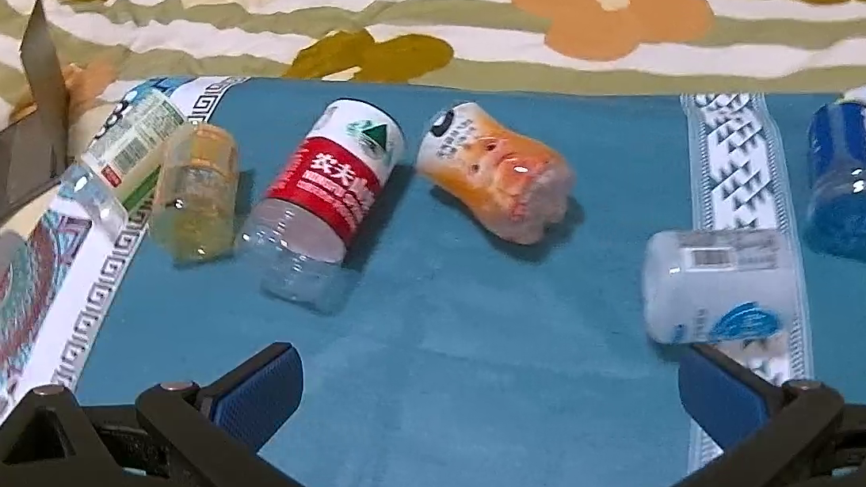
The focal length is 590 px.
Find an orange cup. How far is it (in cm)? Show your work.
Pixel: (497, 182)
Edge pixels: (424, 134), (564, 216)
Apparent size = √((564 - 424)² + (216 - 134)²) = 162 px
Real size ≈ 9.7 cm
Depth = focal length · real size / apparent size = 590 · 9.7 / 162 = 35.3 cm
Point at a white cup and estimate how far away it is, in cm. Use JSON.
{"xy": [719, 285], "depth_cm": 27.1}
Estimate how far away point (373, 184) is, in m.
0.356
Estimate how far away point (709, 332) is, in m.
0.278
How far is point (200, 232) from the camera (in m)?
0.355
